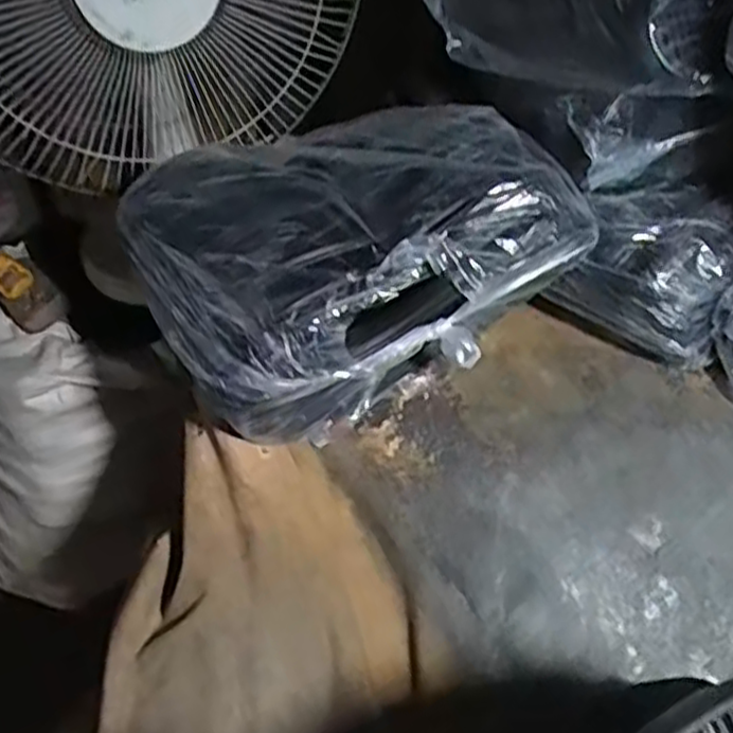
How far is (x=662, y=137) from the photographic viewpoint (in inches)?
20.62

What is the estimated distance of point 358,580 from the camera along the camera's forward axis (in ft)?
1.557

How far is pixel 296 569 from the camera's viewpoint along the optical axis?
1.569 ft

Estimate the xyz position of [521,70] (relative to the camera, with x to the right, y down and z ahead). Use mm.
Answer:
(115, -220, 570)

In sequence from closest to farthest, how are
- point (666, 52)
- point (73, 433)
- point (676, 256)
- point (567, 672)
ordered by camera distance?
point (567, 672), point (666, 52), point (676, 256), point (73, 433)

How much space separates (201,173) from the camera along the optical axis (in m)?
0.565

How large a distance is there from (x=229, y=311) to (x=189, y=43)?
0.841ft

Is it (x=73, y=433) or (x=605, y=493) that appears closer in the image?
(x=605, y=493)

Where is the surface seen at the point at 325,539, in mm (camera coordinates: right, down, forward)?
(-26, 112, 496)

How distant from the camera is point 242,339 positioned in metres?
0.493

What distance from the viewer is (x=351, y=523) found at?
503mm

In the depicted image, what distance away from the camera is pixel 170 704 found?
0.428m

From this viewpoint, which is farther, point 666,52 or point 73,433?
point 73,433

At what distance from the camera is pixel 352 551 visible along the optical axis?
490 millimetres

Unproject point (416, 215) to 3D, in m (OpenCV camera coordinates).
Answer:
(0.033, -0.100, 0.509)

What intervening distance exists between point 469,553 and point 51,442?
1.782 ft

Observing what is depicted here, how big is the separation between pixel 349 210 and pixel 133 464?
18.32 inches

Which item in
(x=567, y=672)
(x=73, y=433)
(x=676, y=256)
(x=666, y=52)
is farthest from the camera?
(x=73, y=433)

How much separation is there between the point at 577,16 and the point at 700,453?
0.303 metres

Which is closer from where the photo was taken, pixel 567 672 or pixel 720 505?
pixel 567 672

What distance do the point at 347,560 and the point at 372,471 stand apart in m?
0.062

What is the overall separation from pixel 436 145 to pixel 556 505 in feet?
0.858

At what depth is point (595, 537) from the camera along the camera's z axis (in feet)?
1.566
